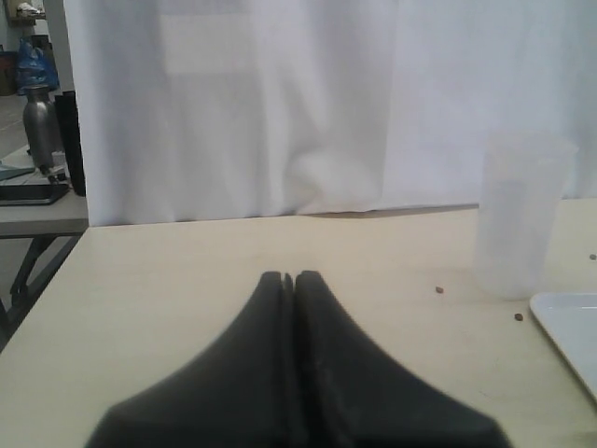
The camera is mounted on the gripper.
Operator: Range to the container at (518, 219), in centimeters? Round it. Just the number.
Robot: 47
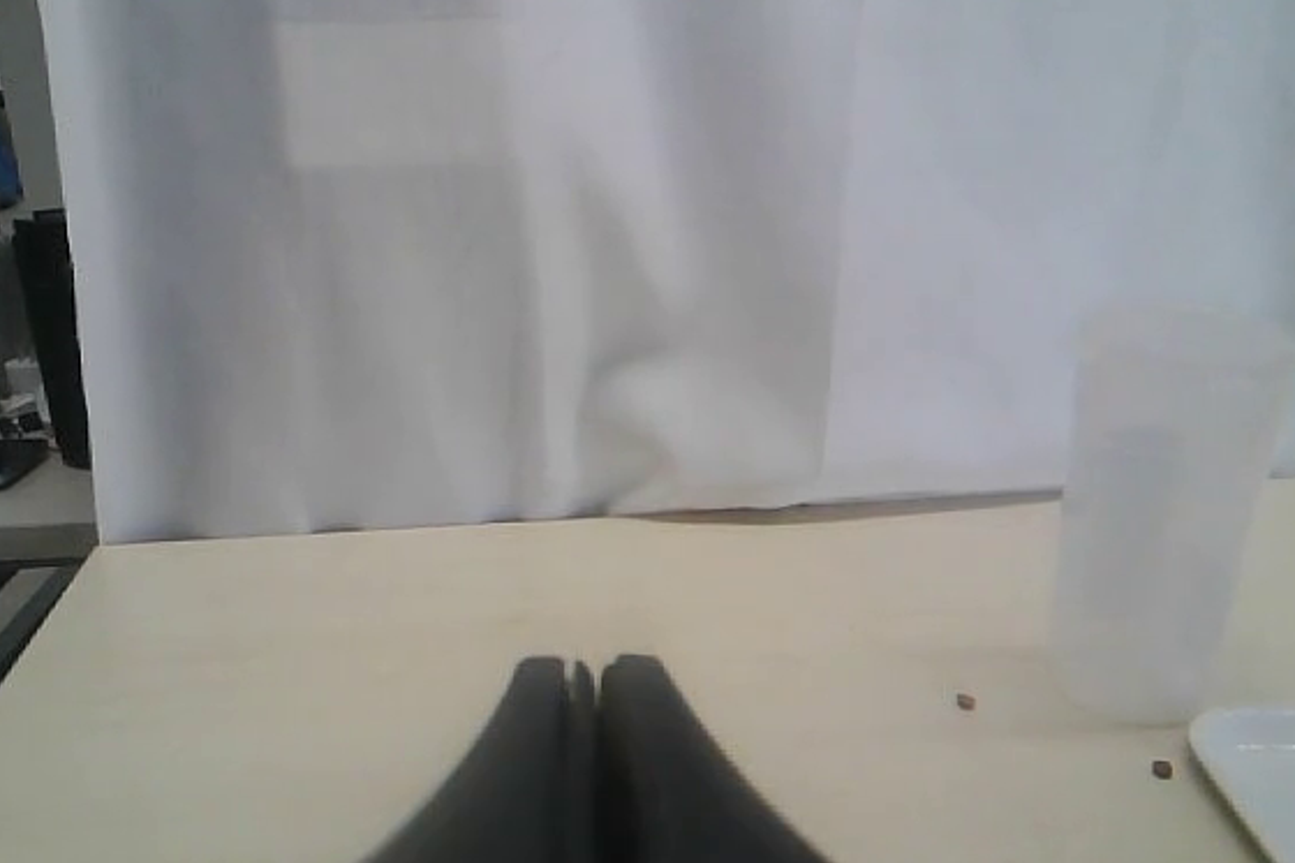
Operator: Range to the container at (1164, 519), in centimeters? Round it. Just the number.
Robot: 47
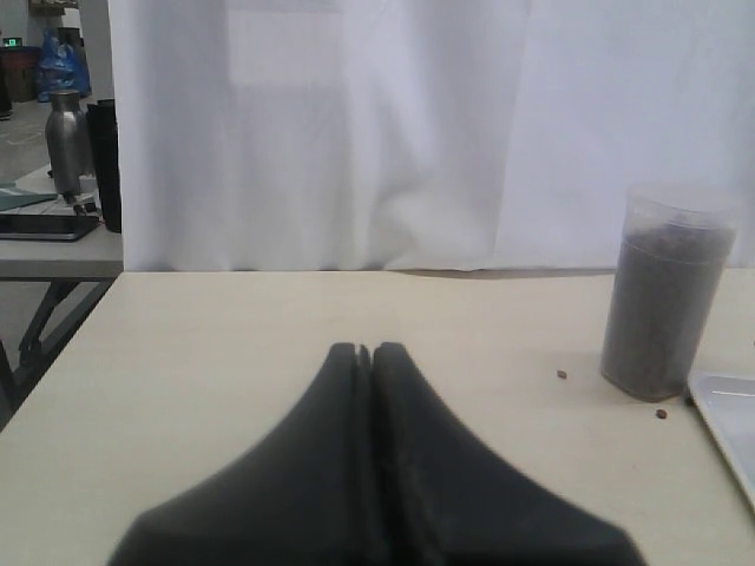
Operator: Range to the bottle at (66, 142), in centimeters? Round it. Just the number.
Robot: 104
